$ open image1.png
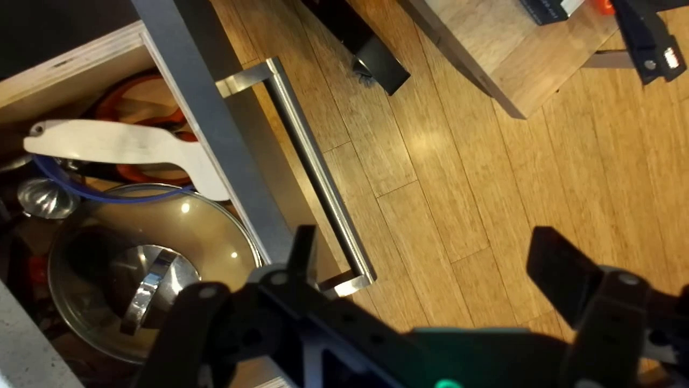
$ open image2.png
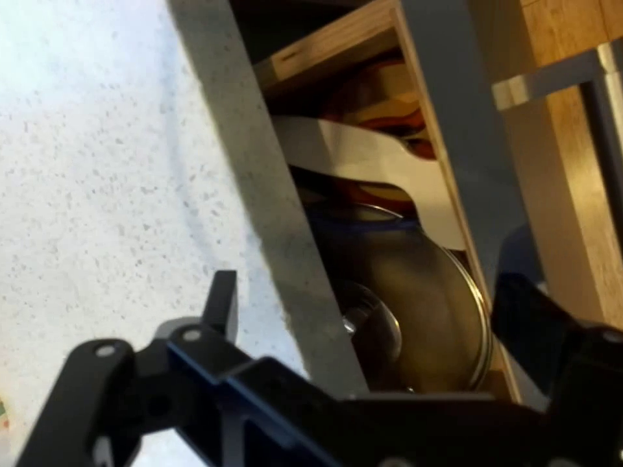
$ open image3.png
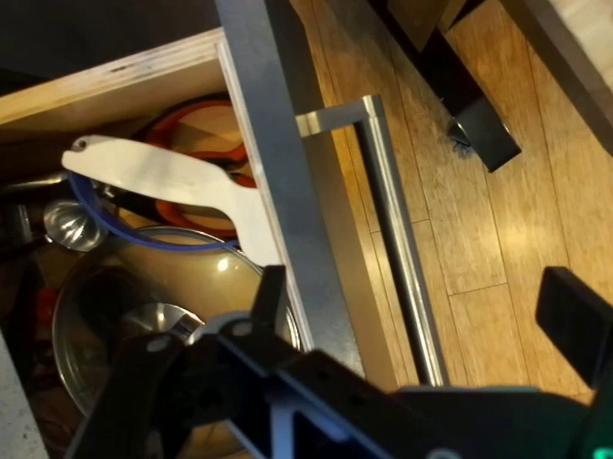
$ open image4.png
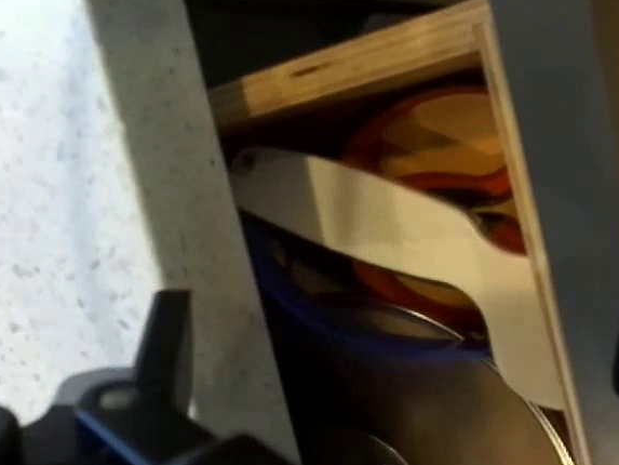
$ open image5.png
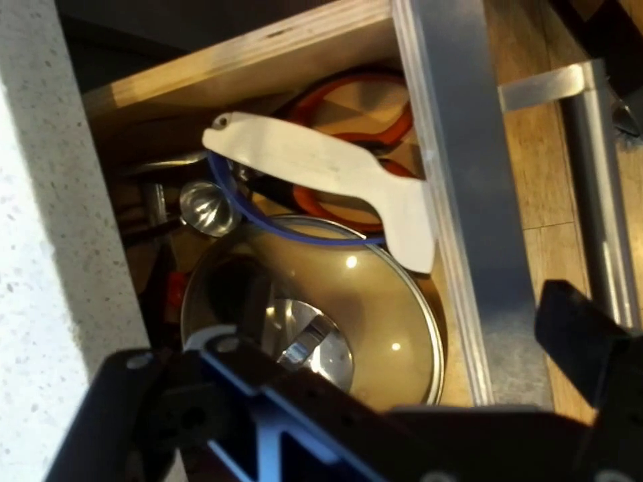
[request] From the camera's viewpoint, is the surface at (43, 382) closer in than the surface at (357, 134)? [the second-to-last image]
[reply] yep
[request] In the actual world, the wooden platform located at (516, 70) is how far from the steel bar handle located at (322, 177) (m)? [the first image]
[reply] 0.225 meters
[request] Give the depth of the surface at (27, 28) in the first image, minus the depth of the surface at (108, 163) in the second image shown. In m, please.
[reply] 0.177 meters
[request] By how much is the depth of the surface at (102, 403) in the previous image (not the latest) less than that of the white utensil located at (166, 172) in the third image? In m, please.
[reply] 0.180 meters
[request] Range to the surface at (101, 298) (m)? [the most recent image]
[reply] 0.193 meters
